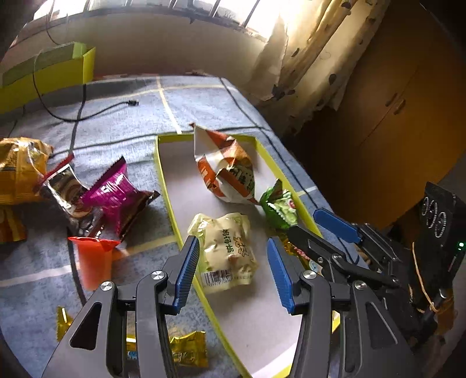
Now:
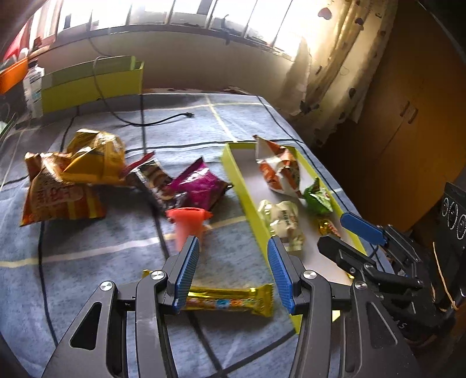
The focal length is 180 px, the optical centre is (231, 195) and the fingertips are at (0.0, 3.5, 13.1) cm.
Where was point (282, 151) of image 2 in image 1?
[229, 144]
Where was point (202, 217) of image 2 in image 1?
[102, 248]
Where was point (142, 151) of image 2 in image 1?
[68, 154]
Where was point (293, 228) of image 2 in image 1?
[237, 255]
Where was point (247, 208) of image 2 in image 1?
[176, 226]
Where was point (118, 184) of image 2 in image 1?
[37, 200]
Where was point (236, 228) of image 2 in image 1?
[161, 254]
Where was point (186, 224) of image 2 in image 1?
[86, 256]
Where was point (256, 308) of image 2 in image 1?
[182, 361]
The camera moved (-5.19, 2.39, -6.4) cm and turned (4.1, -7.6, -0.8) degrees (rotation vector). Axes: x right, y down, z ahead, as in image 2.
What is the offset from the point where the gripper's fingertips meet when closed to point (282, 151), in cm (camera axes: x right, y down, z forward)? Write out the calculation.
Same point in image 1: (229, 144)
Lens distortion: too large to triangulate
Depth by eye ≈ 24.8 cm
Right of the camera ≈ 7.4 cm
Down from the camera ≈ -6.4 cm
Offset = (right, down, depth) − fingertips = (7.4, -6.4, 24.8) − (0.0, 3.5, 13.1) = (7.4, -9.9, 11.7) cm
Would closing now pinch that exact spot? no
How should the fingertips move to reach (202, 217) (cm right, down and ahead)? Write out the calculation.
Same point in image 1: (102, 248)
Lens distortion: too large to triangulate
Depth by eye ≈ 17.3 cm
Right of the camera = (x − centre x) × depth ÷ focal length = (202 − 231) × 17.3 ÷ 180 = -2.8 cm
Down from the camera = (y − centre y) × depth ÷ focal length = (217 − 195) × 17.3 ÷ 180 = 2.1 cm
Offset = (right, down, depth) − fingertips = (-2.8, 2.1, 17.3) − (0.0, 3.5, 13.1) = (-2.8, -1.4, 4.2) cm
Would closing now pinch that exact spot? no
